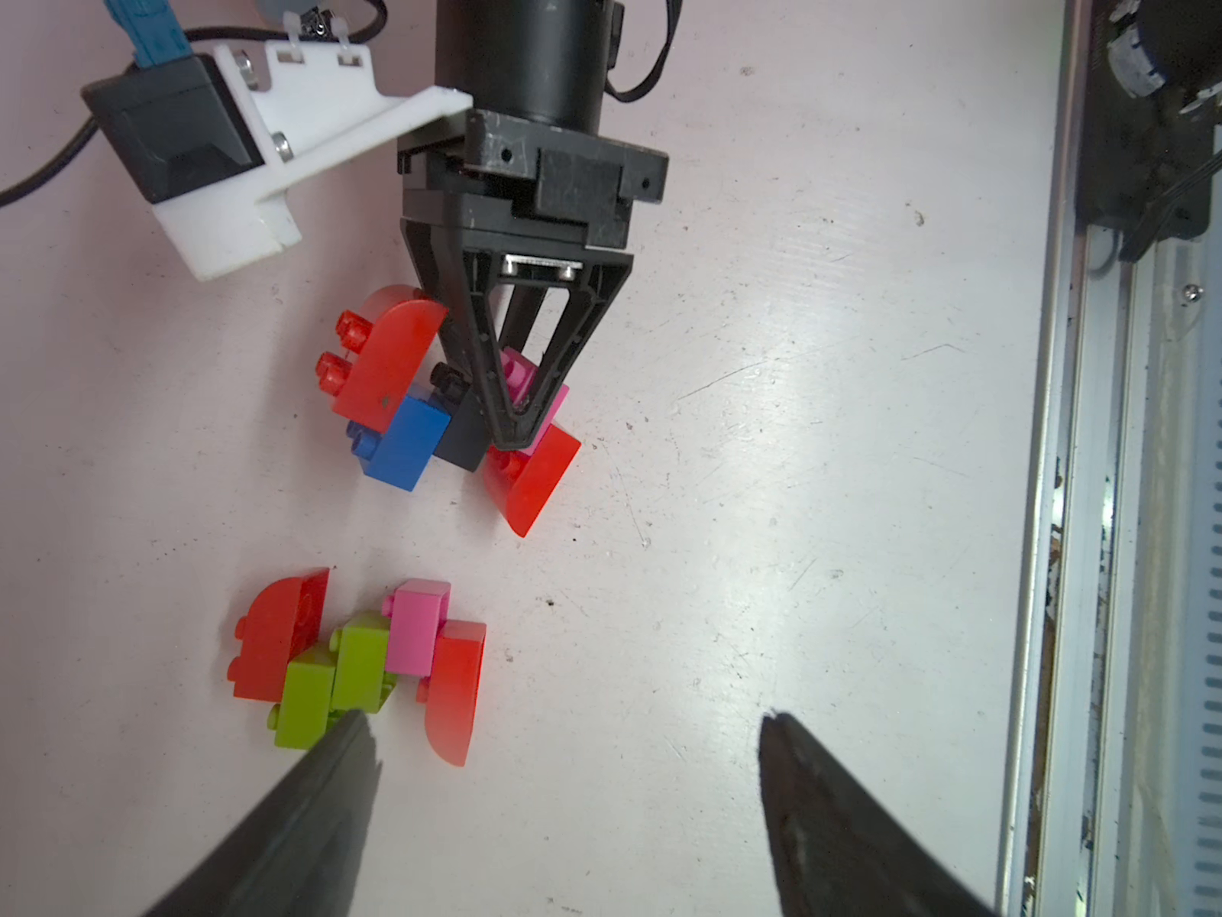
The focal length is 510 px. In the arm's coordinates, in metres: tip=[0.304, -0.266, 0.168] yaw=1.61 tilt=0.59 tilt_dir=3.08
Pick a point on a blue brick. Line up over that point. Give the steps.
Blue brick: at (393, 456)
Going straight down, the gripper lands at: (537, 603)
Error right in the image ≈ -0.058 m
Error up in the image ≈ 0.060 m
Image right, in the arm's axes = (cos(yaw), sin(yaw)) = (cos(1.61), sin(1.61)) = (-0.039, 0.999)
Image up, in the arm's axes = (-sin(yaw), cos(yaw)) = (-0.999, -0.039)
Move = error right × image right + error up × image up = -0.058 × (-0.039, 0.999) + 0.060 × (-0.999, -0.039) = (-0.058, -0.060) m
New position = tip + move = (0.304, -0.266) + (-0.058, -0.060) = (0.246, -0.326) m
Distance to move = √((-0.058)² + (-0.060)²) = 0.083 m
Lined up to begin with (within 0.02 m)? 0.083 ≥ 0.02, so no
